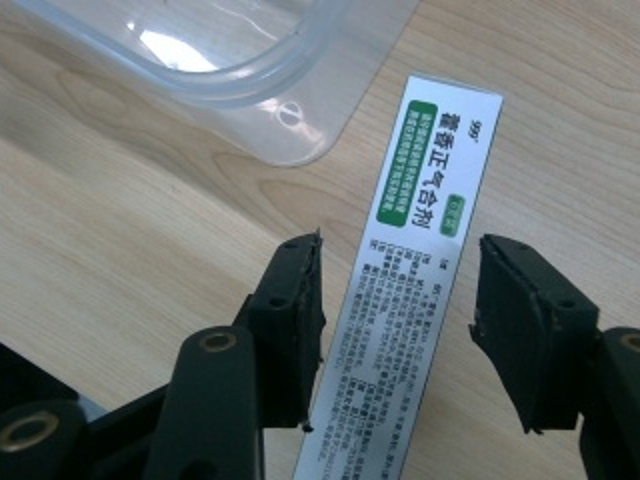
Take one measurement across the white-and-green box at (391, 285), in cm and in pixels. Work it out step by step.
Real size ≈ 2.8 cm
Opposite edges: (351, 274), (449, 301)
Size in the image = sqrt((449 - 351)^2 + (301 - 274)^2) = 102 px
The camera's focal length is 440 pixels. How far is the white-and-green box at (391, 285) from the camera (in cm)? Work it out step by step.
Distance from the camera = focal length * real size / size in the image = 440 * 2.8 / 102 = 12.1 cm
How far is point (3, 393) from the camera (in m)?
0.28
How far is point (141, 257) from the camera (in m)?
0.22
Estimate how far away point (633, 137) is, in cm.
21.1
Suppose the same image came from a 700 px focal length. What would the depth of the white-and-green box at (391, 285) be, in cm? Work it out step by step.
Distance from the camera = focal length * real size / size in the image = 700 * 2.8 / 102 = 19.2 cm
